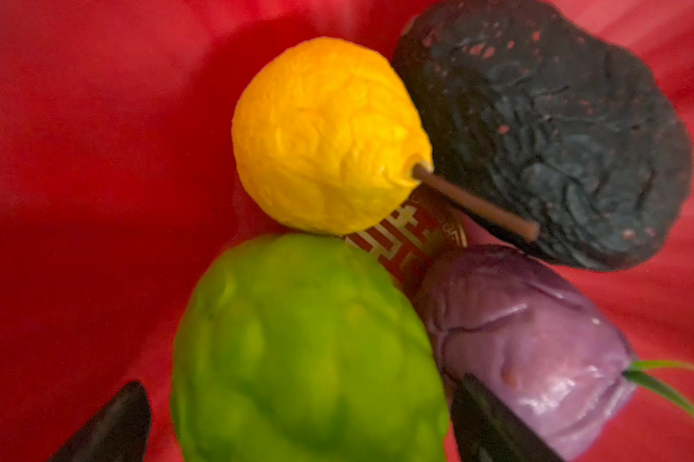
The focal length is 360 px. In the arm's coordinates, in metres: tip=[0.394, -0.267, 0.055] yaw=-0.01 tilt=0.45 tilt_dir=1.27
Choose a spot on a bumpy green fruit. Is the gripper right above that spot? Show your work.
Bumpy green fruit: at (311, 408)
Spot straight below the gripper: (297, 400)
Gap right in the image: about -0.001 m
Gap up in the image: about 0.015 m, after correcting for the viewing angle (in raw pixels, the point is below the landing spot)
Image right, in the arm's axes = (cos(yaw), sin(yaw)) = (cos(-0.01), sin(-0.01)) = (1.000, -0.010)
Image up, in the arm's axes = (-sin(yaw), cos(yaw)) = (0.010, 1.000)
Move = gap right * image right + gap up * image up = -0.001 * (1.000, -0.010) + 0.015 * (0.010, 1.000) = (-0.001, 0.015) m
New position = tip + move = (0.394, -0.267) + (-0.001, 0.015) = (0.393, -0.252) m
Length of the move = sqrt((-0.001)^2 + 0.015^2) = 0.015 m
Lined up (within 0.02 m)? 0.015 < 0.02, so yes
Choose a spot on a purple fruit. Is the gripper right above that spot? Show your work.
Purple fruit: at (517, 329)
Spot straight below the gripper: (297, 400)
Gap right in the image: about 0.054 m
Gap up in the image: about 0.020 m
Image right, in the arm's axes = (cos(yaw), sin(yaw)) = (cos(-0.01), sin(-0.01)) = (1.000, -0.010)
Image up, in the arm's axes = (-sin(yaw), cos(yaw)) = (0.010, 1.000)
Move = gap right * image right + gap up * image up = 0.054 * (1.000, -0.010) + 0.020 * (0.010, 1.000) = (0.054, 0.019) m
New position = tip + move = (0.394, -0.267) + (0.054, 0.019) = (0.448, -0.248) m
Length of the move = sqrt(0.054^2 + 0.019^2) = 0.057 m
Lined up (within 0.02 m)? 0.057 >= 0.02, so no
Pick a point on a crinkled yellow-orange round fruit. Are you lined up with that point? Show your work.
Crinkled yellow-orange round fruit: at (329, 137)
Spot straight below the gripper: (297, 400)
Gap right in the image: about 0.005 m
Gap up in the image: about 0.063 m
Image right, in the arm's axes = (cos(yaw), sin(yaw)) = (cos(-0.01), sin(-0.01)) = (1.000, -0.010)
Image up, in the arm's axes = (-sin(yaw), cos(yaw)) = (0.010, 1.000)
Move = gap right * image right + gap up * image up = 0.005 * (1.000, -0.010) + 0.063 * (0.010, 1.000) = (0.006, 0.063) m
New position = tip + move = (0.394, -0.267) + (0.006, 0.063) = (0.400, -0.204) m
Length of the move = sqrt(0.006^2 + 0.063^2) = 0.063 m
Lined up (within 0.02 m)? 0.063 >= 0.02, so no
